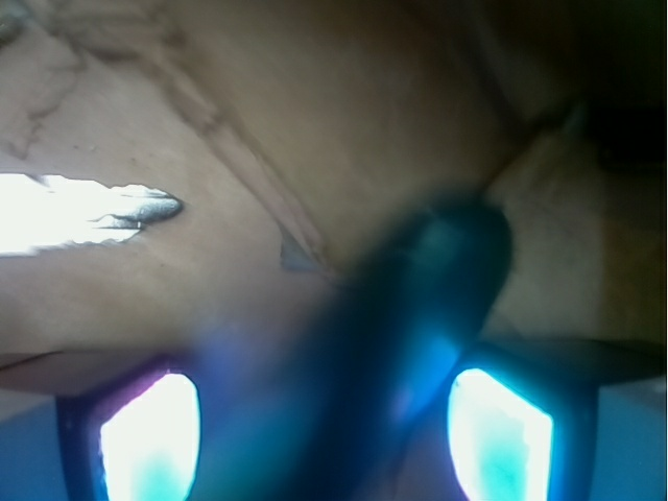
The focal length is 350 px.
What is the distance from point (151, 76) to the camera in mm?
86

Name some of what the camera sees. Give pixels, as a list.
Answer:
- plastic pickle (418,303)

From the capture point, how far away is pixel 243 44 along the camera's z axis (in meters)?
0.086

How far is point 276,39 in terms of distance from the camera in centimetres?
8.7

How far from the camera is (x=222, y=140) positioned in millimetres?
88

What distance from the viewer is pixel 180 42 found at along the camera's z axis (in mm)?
84

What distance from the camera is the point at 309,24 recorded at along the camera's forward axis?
3.44 inches
